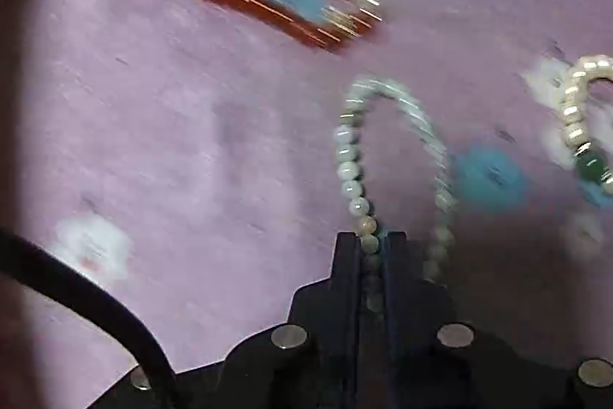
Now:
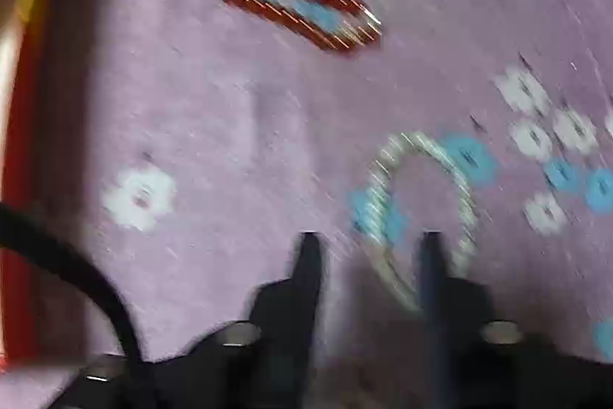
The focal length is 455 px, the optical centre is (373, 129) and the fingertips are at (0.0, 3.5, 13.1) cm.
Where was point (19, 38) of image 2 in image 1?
out of view
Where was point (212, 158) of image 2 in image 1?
[170, 203]
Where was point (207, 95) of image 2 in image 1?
[160, 120]
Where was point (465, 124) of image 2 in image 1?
[490, 134]
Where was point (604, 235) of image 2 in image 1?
out of view
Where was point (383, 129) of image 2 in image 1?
[387, 148]
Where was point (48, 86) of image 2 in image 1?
out of view
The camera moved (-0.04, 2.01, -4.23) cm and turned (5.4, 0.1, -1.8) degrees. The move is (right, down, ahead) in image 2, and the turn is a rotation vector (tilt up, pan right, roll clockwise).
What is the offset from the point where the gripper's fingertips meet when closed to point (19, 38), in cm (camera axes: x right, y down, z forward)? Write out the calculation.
In image 1: out of view, so can't triangulate
Depth ≈ 11.6 cm
Right of the camera ≈ -11.8 cm
Down from the camera ≈ -3.0 cm
Offset = (right, down, depth) − fingertips = (-11.8, -3.0, 11.6) − (0.0, 3.5, 13.1) = (-11.8, -6.5, -1.5) cm
Between the fingers? no
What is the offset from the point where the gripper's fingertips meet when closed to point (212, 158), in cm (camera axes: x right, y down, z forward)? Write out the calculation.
In image 1: (170, 203)
Lens distortion: large, but it mostly cancels out here
Without the rotation = (170, 203) rotated by (-5.4, -0.1, 1.8) degrees = (162, 241)
Disparity in y = 241 − 158 = 83 px
Pixels from centre = 241 − 129 = 112 px
Depth = (focal length × move down − pixels from centre × move ahead) / disparity = (455 × 2.01 − 112 × (-4.23)) / 83 = (914.55 − (-473.76)) / 83 = 1388.31 / 83 = 16.7 cm
Right of the camera ≈ -6.2 cm
Down from the camera ≈ 1.1 cm
Offset = (right, down, depth) − fingertips = (-6.2, 1.1, 16.7) − (0.0, 3.5, 13.1) = (-6.2, -2.4, 3.6) cm
Between the fingers? no
